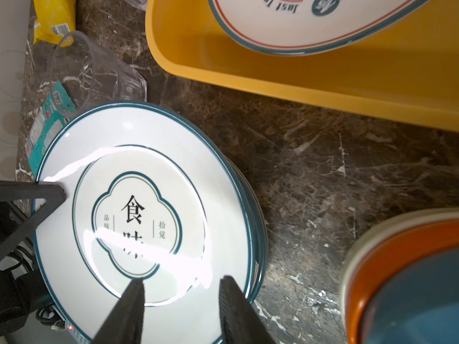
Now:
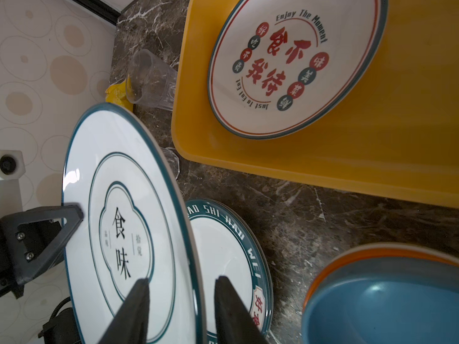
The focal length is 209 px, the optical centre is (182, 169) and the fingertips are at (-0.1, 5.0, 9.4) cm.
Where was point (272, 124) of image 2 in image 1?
[301, 34]
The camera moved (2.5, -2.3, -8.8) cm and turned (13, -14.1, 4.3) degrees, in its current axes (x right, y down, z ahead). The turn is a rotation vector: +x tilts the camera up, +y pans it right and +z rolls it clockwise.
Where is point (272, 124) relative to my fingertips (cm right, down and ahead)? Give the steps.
In image 1: (301, 34)
Lens distortion: small
With the camera's turn undone = (301, 34) rotated by (-13, 14.1, -4.3) degrees = (350, 66)
Parallax in x = 350 - 272 = 78 px
Pixels from centre = 350 - 182 = 168 px
Depth = (focal length × move right - pixels from centre × move ahead) / parallax = (209 × 2.5 - 168 × (-8.8)) / 78 = (522.5 - (-1478.4)) / 78 = 2000.9 / 78 = 25.7 cm
Right of the camera ≈ 11.0 cm
Down from the camera ≈ -5.1 cm
Offset = (right, down, depth) - fingertips = (11.0, -5.1, 25.7) - (-0.1, 5.0, 9.4) = (11.1, -10.1, 16.3) cm
Between the fingers? no
